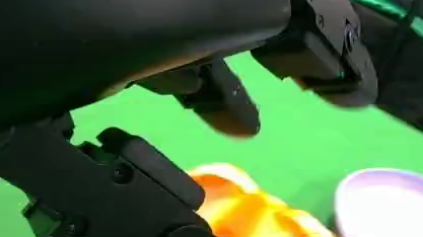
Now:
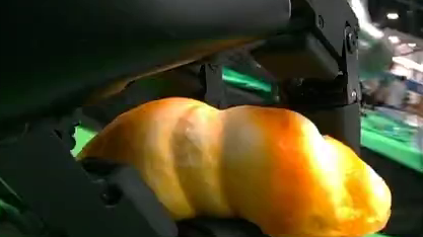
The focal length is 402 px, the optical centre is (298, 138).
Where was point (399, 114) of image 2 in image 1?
out of view
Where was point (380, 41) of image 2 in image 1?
out of view
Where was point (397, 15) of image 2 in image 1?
out of view
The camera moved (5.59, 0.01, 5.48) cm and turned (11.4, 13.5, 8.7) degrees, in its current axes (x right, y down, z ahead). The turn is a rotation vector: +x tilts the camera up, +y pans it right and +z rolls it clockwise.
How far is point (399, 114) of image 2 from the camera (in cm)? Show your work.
Match in image 1: out of view, so can't triangulate
Estimated depth ≈ 154.6 cm
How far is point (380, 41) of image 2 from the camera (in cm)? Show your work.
Match in image 1: out of view, so can't triangulate
Estimated depth ≈ 161.1 cm
